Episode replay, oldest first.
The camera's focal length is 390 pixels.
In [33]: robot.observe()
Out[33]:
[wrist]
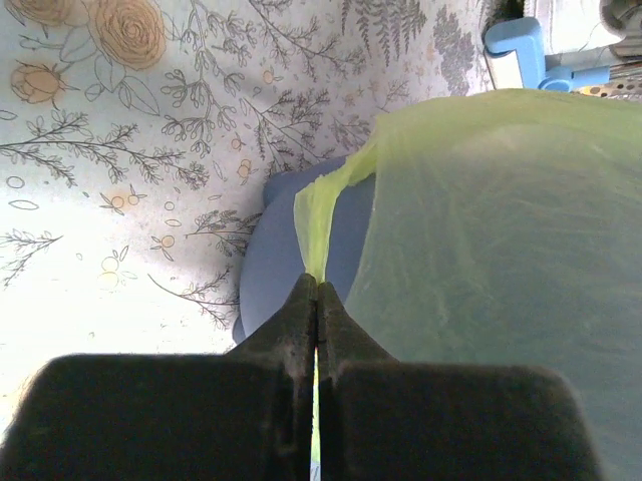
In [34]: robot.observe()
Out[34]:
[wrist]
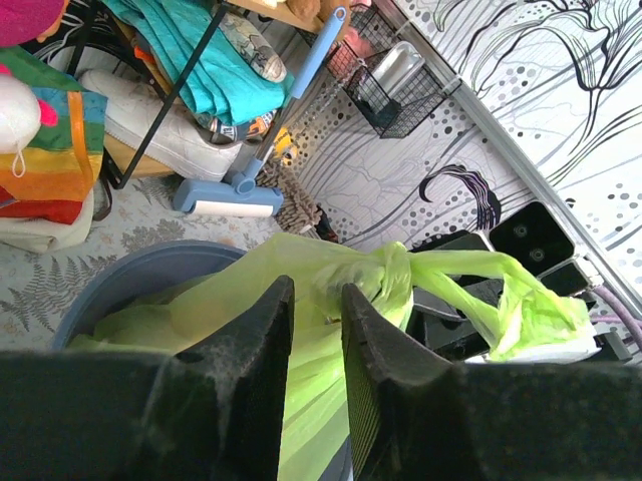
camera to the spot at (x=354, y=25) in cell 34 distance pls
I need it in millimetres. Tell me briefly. I'd say 848mm.
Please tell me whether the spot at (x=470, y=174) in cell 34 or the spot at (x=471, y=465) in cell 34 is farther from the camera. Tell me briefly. That would be the spot at (x=470, y=174) in cell 34.
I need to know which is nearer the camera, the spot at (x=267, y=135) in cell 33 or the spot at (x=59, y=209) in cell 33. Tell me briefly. Looks like the spot at (x=59, y=209) in cell 33.
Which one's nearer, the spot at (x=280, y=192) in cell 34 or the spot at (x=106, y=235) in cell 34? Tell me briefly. The spot at (x=106, y=235) in cell 34 sits closer.
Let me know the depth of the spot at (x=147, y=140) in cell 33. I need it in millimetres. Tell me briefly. 226mm.
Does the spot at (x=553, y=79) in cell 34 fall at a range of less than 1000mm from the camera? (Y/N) Y
